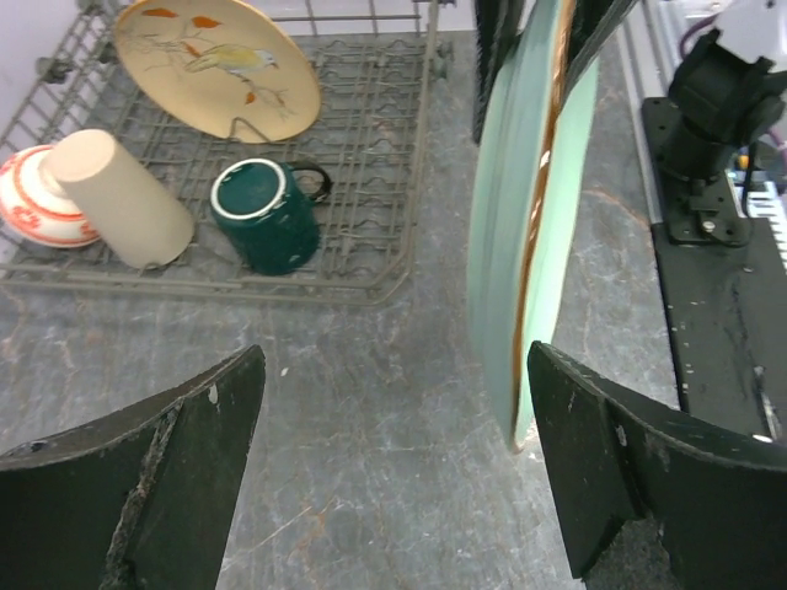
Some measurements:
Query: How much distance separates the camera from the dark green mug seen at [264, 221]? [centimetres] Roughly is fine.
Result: 43 centimetres.
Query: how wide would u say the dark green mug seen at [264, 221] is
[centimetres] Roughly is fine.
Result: 10 centimetres.
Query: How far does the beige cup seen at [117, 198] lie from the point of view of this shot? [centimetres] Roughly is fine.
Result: 43 centimetres.
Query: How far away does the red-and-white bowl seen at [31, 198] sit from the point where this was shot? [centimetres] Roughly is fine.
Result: 47 centimetres.
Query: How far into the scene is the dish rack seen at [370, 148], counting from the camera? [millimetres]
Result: 570 millimetres.
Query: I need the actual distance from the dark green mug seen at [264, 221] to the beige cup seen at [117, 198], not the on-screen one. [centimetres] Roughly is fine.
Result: 14 centimetres.
